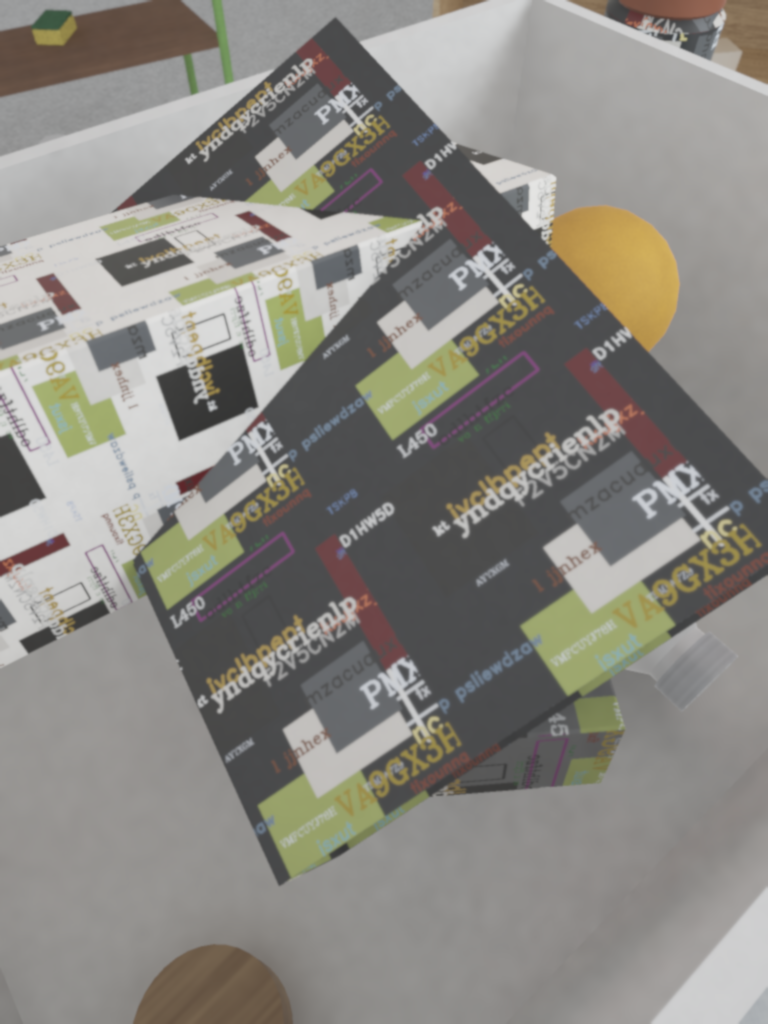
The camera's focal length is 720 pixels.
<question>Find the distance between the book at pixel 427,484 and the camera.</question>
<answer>Around 16.1 cm</answer>
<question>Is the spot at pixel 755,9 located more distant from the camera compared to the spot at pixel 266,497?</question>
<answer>Yes</answer>
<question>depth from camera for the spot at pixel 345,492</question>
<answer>Around 16.7 cm</answer>
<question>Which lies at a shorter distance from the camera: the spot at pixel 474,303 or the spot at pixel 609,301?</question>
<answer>The spot at pixel 474,303</answer>
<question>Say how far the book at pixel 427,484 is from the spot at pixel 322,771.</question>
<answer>Around 6.6 cm</answer>
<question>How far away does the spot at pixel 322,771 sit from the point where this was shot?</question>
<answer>Around 15.3 cm</answer>
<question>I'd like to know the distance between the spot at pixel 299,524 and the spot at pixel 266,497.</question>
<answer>Around 1.2 cm</answer>
